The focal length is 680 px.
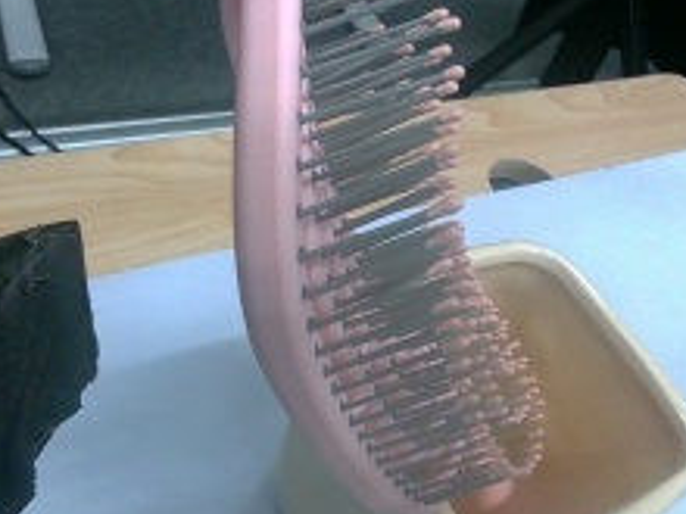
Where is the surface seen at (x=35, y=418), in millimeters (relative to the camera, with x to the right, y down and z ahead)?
(-34, 18, 77)

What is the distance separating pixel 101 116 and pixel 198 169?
0.937 metres

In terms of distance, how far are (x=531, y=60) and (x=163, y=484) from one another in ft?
5.189

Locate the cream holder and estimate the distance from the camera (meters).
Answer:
(572,471), 0.215 meters

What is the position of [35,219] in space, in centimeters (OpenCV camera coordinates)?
(-14.6, -1.8, 32.4)

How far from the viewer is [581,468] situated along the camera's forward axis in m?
0.211

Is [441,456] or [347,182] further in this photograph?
[441,456]

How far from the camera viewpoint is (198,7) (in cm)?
147.9

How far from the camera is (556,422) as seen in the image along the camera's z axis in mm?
218

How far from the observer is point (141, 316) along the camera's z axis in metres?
0.282

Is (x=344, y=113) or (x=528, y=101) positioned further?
(x=528, y=101)

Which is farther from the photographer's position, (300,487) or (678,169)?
(678,169)

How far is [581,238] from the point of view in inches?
14.73

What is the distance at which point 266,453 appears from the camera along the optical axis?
258 mm

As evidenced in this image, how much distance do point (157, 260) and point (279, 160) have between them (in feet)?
0.862

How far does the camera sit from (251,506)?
0.804 feet

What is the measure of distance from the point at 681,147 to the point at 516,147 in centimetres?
14.2

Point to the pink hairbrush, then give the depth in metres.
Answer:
[363,191], 0.086 metres

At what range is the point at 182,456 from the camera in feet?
0.821
